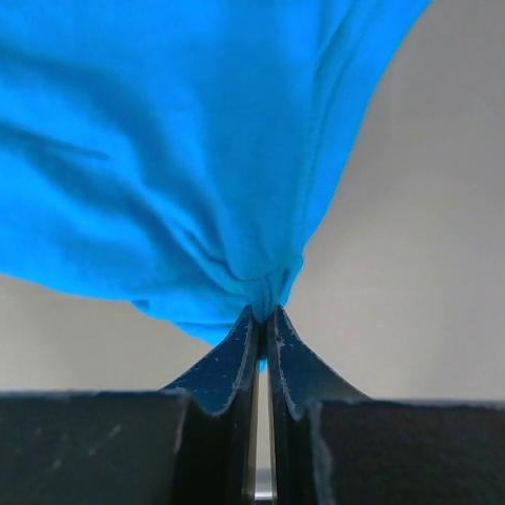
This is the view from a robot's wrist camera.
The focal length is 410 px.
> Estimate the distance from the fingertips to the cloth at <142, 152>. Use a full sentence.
Right now, the cloth at <142, 152> is 70 millimetres from the gripper tips.
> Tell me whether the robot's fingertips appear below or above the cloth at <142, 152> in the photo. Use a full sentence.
The robot's fingertips appear below the cloth at <142, 152> in the photo.
